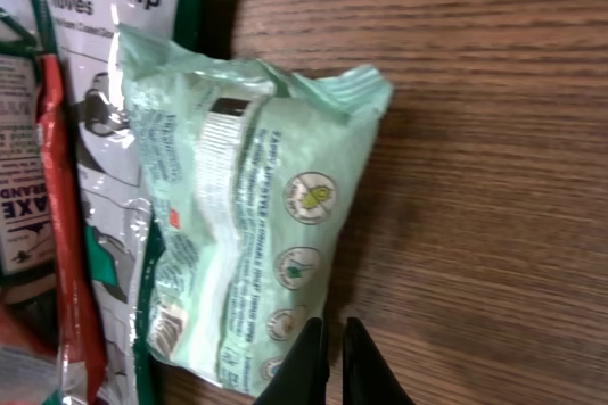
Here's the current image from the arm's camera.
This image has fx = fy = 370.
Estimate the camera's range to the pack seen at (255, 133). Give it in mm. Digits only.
86
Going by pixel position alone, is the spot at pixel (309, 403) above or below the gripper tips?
below
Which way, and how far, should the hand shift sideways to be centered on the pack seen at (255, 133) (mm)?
18 left
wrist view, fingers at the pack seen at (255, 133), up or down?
up
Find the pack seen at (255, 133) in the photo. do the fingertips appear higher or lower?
lower
